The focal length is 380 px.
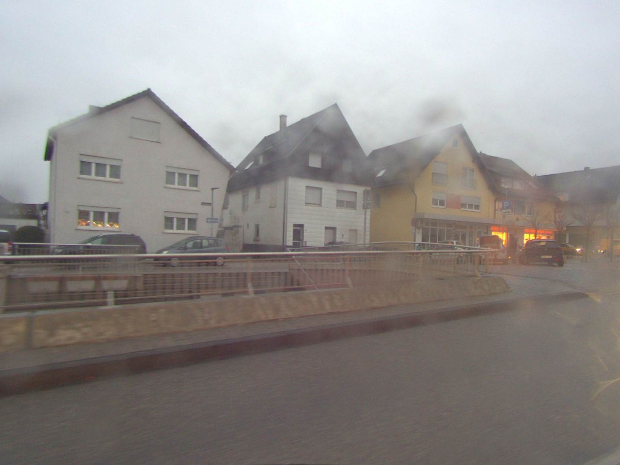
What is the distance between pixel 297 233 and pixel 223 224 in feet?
29.5

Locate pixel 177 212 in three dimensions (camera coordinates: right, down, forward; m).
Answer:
(-8.60, -1.22, 24.50)

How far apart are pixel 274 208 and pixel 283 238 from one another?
2.88 meters

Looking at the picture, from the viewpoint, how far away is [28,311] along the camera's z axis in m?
11.0

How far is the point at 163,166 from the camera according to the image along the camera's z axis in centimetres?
2385

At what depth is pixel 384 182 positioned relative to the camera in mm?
38165

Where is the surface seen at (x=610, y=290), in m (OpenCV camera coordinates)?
(8.36, 1.54, 10.86)

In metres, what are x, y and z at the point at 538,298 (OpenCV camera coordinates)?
(5.37, 1.48, 9.10)

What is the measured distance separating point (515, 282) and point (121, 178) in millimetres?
21005

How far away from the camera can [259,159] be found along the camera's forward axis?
3537cm

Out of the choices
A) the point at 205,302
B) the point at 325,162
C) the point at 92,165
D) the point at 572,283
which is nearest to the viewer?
the point at 572,283

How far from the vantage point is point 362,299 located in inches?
278

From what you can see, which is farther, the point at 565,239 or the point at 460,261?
the point at 565,239

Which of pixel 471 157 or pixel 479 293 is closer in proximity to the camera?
pixel 479 293

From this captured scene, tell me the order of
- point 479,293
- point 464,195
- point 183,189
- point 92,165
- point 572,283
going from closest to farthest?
1. point 479,293
2. point 572,283
3. point 92,165
4. point 183,189
5. point 464,195

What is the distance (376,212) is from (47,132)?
29.0 metres

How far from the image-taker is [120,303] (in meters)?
12.5

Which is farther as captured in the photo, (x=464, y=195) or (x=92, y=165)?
(x=464, y=195)

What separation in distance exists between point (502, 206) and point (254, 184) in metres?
20.5

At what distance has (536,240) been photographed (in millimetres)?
21270

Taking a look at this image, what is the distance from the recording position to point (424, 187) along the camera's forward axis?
36494mm

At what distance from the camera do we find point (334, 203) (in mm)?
32725

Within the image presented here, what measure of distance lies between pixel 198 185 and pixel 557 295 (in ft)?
69.5
